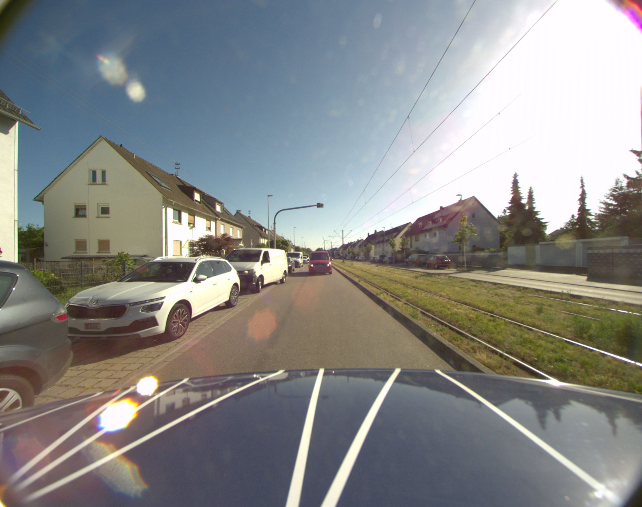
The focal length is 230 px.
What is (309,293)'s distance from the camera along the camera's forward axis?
948 centimetres

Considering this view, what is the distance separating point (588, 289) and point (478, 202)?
113ft

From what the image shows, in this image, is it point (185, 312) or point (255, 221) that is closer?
point (185, 312)

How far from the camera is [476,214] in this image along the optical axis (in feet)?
131

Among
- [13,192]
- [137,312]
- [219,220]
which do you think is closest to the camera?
[137,312]

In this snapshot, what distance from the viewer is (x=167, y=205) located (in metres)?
17.9

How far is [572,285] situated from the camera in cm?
1215

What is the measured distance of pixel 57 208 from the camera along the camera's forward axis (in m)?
17.1

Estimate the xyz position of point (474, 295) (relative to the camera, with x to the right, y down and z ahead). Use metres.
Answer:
(6.29, 1.63, 9.32)

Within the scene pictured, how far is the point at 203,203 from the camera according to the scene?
26059mm

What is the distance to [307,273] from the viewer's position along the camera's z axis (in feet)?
68.1

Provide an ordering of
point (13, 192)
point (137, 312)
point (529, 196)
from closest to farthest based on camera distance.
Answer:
point (137, 312)
point (13, 192)
point (529, 196)

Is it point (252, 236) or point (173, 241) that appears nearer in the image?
point (173, 241)

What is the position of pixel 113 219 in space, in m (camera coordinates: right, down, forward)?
(-15.86, -2.80, 17.14)

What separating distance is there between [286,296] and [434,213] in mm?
52859

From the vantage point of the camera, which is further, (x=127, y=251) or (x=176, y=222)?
(x=176, y=222)

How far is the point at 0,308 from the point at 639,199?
151ft

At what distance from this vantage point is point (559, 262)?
2010 cm

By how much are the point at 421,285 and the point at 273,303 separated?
769 centimetres

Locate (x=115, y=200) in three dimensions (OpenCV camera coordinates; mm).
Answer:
(-15687, -4207, 17124)

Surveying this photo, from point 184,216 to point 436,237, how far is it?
4274 centimetres

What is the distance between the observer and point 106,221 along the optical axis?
1714 cm

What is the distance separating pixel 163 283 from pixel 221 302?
1.49 meters
